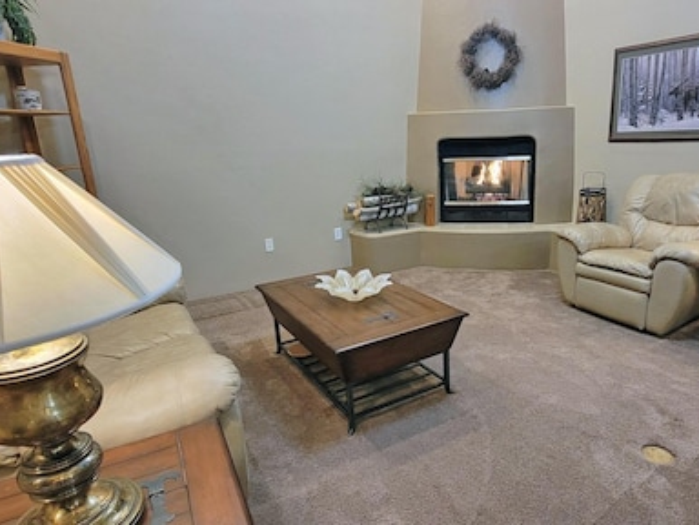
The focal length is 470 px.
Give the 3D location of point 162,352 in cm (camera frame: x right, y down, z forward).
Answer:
(-72, 36, 198)

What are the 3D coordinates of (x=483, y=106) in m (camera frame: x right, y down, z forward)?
(1.30, -1.49, 4.40)

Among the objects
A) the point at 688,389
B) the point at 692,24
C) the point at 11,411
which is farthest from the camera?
the point at 692,24

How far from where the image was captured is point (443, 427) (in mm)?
2084

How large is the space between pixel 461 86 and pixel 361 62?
98 cm

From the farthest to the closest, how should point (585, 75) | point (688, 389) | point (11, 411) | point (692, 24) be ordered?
point (585, 75) > point (692, 24) > point (688, 389) > point (11, 411)

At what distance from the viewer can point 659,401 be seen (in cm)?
211

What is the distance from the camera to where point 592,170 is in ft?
13.4

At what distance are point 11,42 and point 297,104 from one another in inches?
77.1

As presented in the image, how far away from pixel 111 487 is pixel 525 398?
71.8 inches

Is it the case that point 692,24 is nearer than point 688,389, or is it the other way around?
point 688,389

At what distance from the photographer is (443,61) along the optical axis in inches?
175

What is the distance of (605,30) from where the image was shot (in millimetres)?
3744

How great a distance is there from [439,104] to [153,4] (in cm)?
249

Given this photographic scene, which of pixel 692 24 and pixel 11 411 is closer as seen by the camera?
pixel 11 411

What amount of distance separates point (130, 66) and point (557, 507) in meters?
3.70

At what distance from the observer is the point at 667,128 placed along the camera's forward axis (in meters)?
3.45

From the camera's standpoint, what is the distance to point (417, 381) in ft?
8.14

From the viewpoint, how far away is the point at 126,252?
797mm

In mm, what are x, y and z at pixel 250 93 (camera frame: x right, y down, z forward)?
(-773, -1361, 3945)

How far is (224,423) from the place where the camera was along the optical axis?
1551mm

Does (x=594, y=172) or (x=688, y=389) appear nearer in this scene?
(x=688, y=389)

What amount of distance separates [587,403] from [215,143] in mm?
3234
